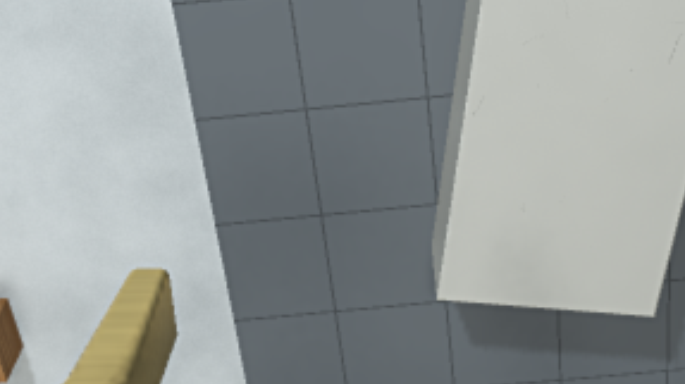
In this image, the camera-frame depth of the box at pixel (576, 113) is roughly thirty-four centimetres.
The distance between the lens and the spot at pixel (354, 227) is forty centimetres.
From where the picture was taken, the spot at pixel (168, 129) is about thirty-nine centimetres away.
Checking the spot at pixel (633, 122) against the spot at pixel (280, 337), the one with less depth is the spot at pixel (633, 122).
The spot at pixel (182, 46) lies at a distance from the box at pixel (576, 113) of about thirteen centimetres.
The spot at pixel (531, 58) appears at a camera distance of thirty-three centimetres.
